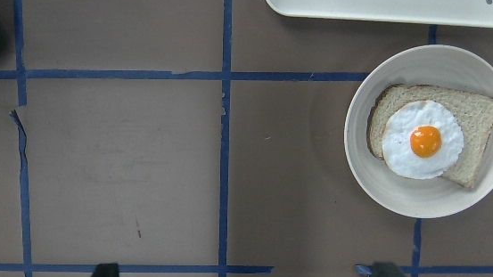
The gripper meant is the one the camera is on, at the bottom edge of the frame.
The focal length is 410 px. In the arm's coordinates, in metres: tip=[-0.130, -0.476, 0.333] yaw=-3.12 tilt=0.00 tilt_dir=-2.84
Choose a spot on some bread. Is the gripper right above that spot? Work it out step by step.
Bread: pixel (472, 109)
Spot straight below the gripper: (219, 143)
Error right in the picture ≈ 0.291 m
Error up in the picture ≈ 0.039 m
Picture right, in the arm's axes = (cos(yaw), sin(yaw)) = (cos(-3.12), sin(-3.12)) = (-1.000, -0.022)
Picture up, in the arm's axes = (-sin(yaw), cos(yaw)) = (0.022, -1.000)
Move = error right * picture right + error up * picture up = 0.291 * (-1.000, -0.022) + 0.039 * (0.022, -1.000) = (-0.290, -0.045) m
Target = tip + move = (-0.130, -0.476) + (-0.290, -0.045) = (-0.420, -0.521) m
Distance to move = sqrt((-0.290)^2 + (-0.045)^2) = 0.293 m
Lined up (within 0.02 m)? 0.293 >= 0.02, so no
